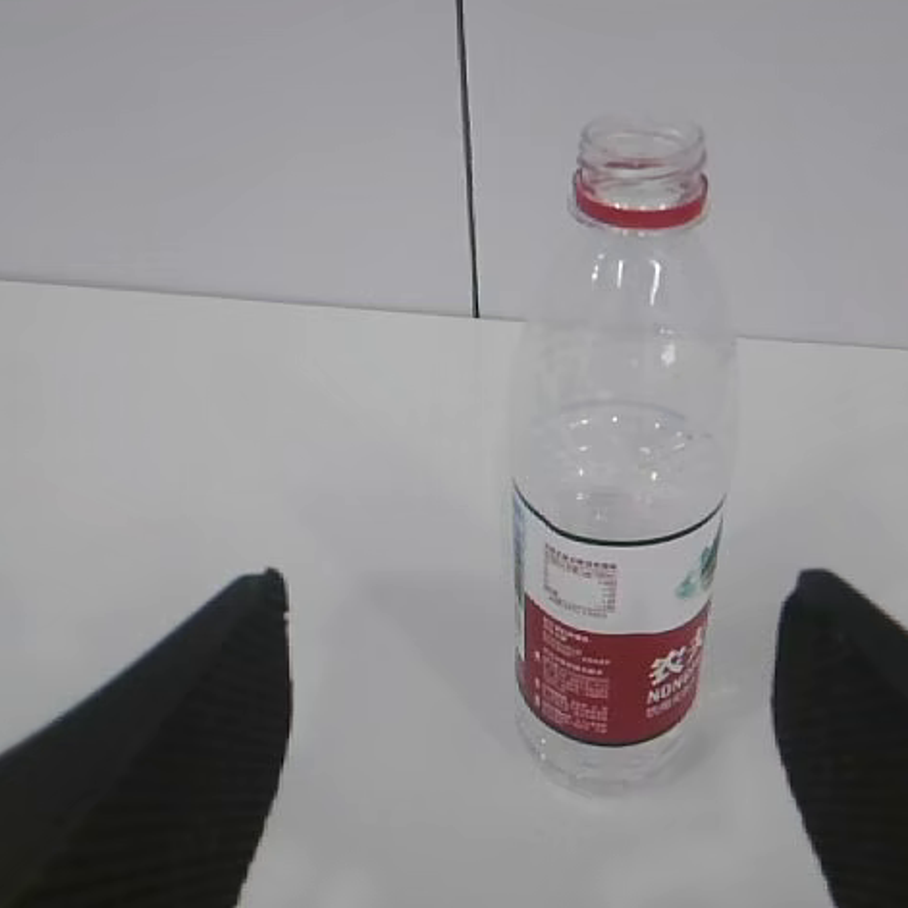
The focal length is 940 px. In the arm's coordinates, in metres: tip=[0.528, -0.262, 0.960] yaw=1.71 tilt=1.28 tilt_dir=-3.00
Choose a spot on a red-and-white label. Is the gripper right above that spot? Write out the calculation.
Red-and-white label: at (614, 614)
Where the gripper would land: below the picture
Error right in the picture ≈ 0.027 m
Error up in the picture ≈ 0.086 m
Picture right, in the arm's axes = (cos(yaw), sin(yaw)) = (cos(1.71), sin(1.71)) = (-0.139, 0.990)
Picture up, in the arm's axes = (-sin(yaw), cos(yaw)) = (-0.990, -0.139)
Move = error right * picture right + error up * picture up = 0.027 * (-0.139, 0.990) + 0.086 * (-0.990, -0.139) = (-0.089, 0.015) m
Goal = tip + move = (0.528, -0.262) + (-0.089, 0.015) = (0.439, -0.247) m
Length of the move = sqrt((-0.089)^2 + 0.015^2) = 0.090 m
Lined up (within 0.02 m)? 0.090 >= 0.02, so no
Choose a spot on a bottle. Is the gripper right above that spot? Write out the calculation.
Bottle: at (627, 357)
Where the gripper would land: below the picture
Error right in the picture ≈ 0.027 m
Error up in the picture ≈ 0.107 m
Picture right, in the arm's axes = (cos(yaw), sin(yaw)) = (cos(1.71), sin(1.71)) = (-0.139, 0.990)
Picture up, in the arm's axes = (-sin(yaw), cos(yaw)) = (-0.990, -0.139)
Move = error right * picture right + error up * picture up = 0.027 * (-0.139, 0.990) + 0.107 * (-0.990, -0.139) = (-0.110, 0.012) m
Goal = tip + move = (0.528, -0.262) + (-0.110, 0.012) = (0.418, -0.250) m
Length of the move = sqrt((-0.110)^2 + 0.012^2) = 0.111 m
Lined up (within 0.02 m)? 0.111 >= 0.02, so no
